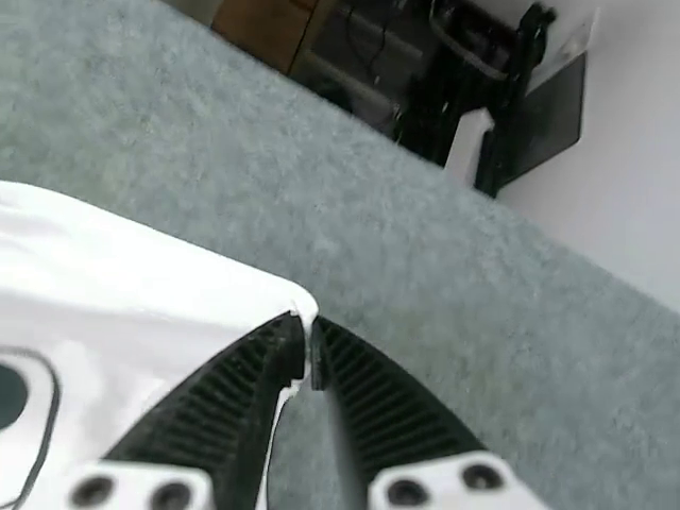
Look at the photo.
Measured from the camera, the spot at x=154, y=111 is 315 millimeters away.
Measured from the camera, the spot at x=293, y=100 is 346 millimeters away.
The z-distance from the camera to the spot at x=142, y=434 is 88 millimeters.
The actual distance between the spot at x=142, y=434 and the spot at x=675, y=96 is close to 865 millimeters.
